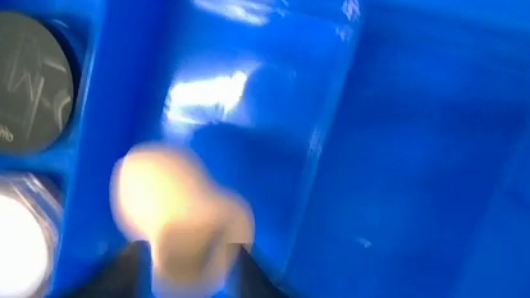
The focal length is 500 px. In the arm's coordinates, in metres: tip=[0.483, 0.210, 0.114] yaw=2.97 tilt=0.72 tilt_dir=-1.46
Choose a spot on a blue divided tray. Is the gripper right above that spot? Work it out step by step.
Blue divided tray: at (401, 115)
Spot straight below the gripper: (188, 251)
Gap right in the image ≈ 0.068 m
Gap up in the image ≈ 0.038 m
Image right, in the arm's axes = (cos(yaw), sin(yaw)) = (cos(2.97), sin(2.97)) = (-0.985, 0.171)
Image up, in the arm's axes = (-sin(yaw), cos(yaw)) = (-0.171, -0.985)
Move = gap right × image right + gap up × image up = 0.068 × (-0.985, 0.171) + 0.038 × (-0.171, -0.985) = (-0.073, -0.026) m
Target = tip + move = (0.483, 0.210) + (-0.073, -0.026) = (0.410, 0.184) m
Distance to move = √((-0.073)² + (-0.026)²) = 0.077 m
Lined up (within 0.02 m)? 0.077 ≥ 0.02, so no
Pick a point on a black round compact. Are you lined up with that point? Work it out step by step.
Black round compact: at (10, 83)
Spot straight below the gripper: (188, 251)
Gap right in the image ≈ -0.093 m
Gap up in the image ≈ 0.052 m
Image right, in the arm's axes = (cos(yaw), sin(yaw)) = (cos(2.97), sin(2.97)) = (-0.985, 0.171)
Image up, in the arm's axes = (-sin(yaw), cos(yaw)) = (-0.171, -0.985)
Move = gap right × image right + gap up × image up = -0.093 × (-0.985, 0.171) + 0.052 × (-0.171, -0.985) = (0.083, -0.067) m
Target = tip + move = (0.483, 0.210) + (0.083, -0.067) = (0.566, 0.143) m
Distance to move = √(0.083² + (-0.067)²) = 0.107 m
Lined up (within 0.02 m)? 0.107 ≥ 0.02, so no
